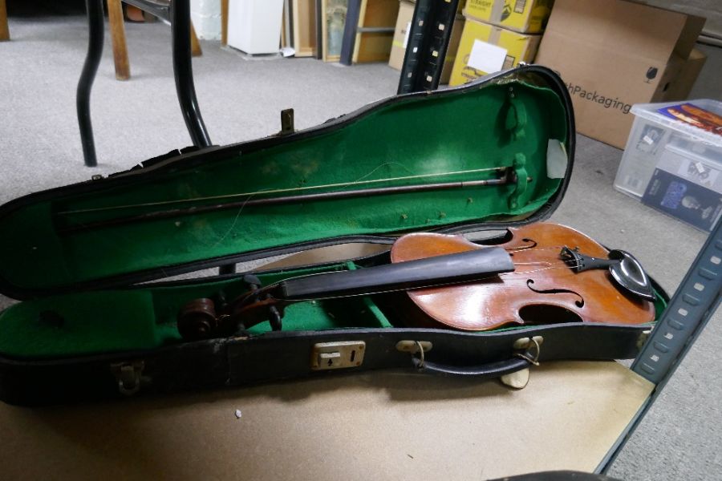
### How far off is the violin body seen at (523, 285) from whoever took this picture? No need to be exact.
83 centimetres

### Report the depth value at the cardboard box seen at (490, 50). No need to be exact.
189 centimetres

### The cardboard box seen at (490, 50) to the violin body seen at (523, 285), how far? No need to be exact.
122 centimetres

### Compare pixel (591, 16) with the case latch seen at (338, 354): which one is closer to the camera?
the case latch seen at (338, 354)

### What's the depth of pixel (599, 10) in this frame? No need to be exact.
172 centimetres

